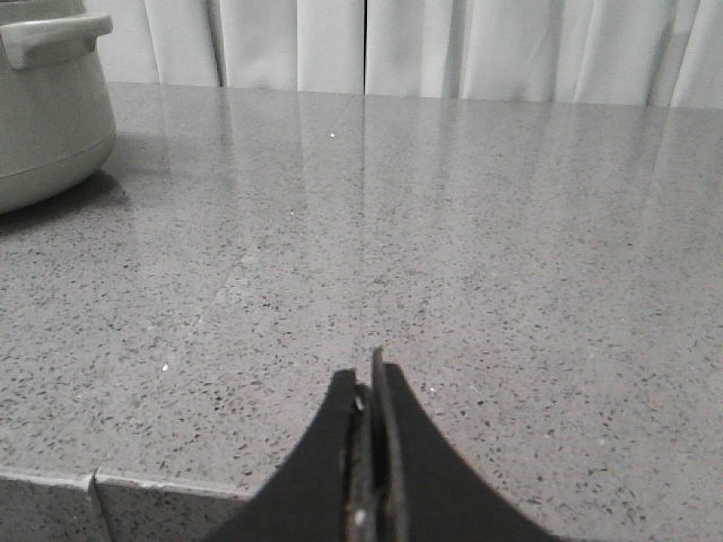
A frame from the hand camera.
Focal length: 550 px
Would you say point (460,382) lies more than 20 cm from where the camera is? Answer yes or no. -> Yes
what depth is point (584,202) at
Report lengths in cm. -> 41.7 cm
Estimate the camera's range to point (671,52). Report lengths in cm. -> 67.3 cm
Give me the depth of point (458,456). Report lengths in cm. -> 8.0 cm
Report the depth value at point (202,157). Report lengths in cm. -> 50.0 cm
Distance of point (671,52) relative to point (584,202) in cm? -> 38.8 cm
How far from the camera would you say point (23,361) is in cm? -> 24.6 cm
Tell me if point (218,374) is beyond 10 cm from the camera. Answer yes or no. -> Yes
